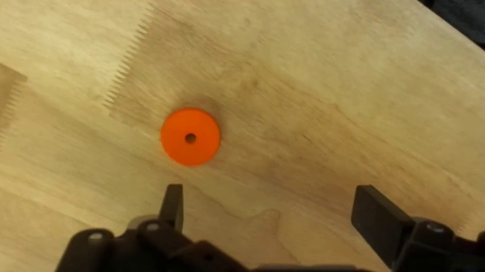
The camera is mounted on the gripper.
Looking at the picture, what's the actual width of the disc shown whole in cm? Just the number.
=> 3.6
Camera-to-disc shown whole range in cm? Just the number.
=> 19.7
